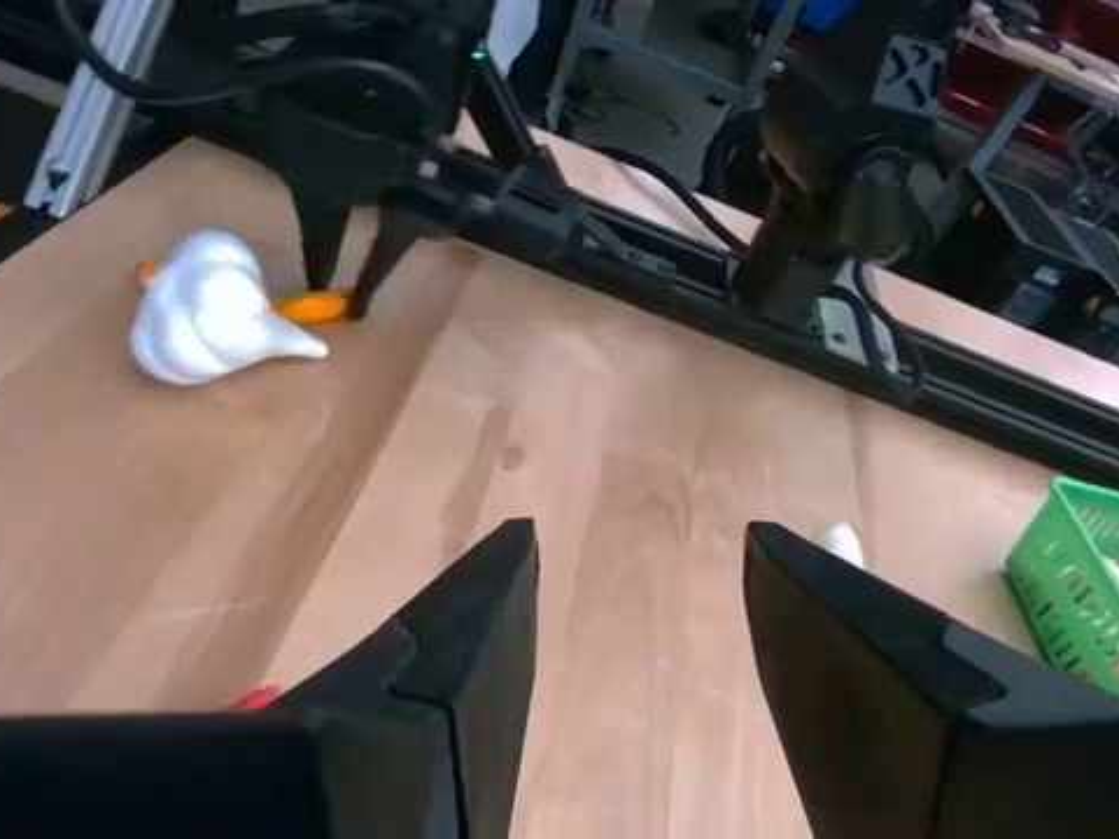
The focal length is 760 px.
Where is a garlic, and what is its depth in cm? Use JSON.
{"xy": [208, 329], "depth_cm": 28.3}
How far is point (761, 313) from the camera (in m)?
0.454
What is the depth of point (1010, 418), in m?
0.481
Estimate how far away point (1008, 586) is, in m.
0.391
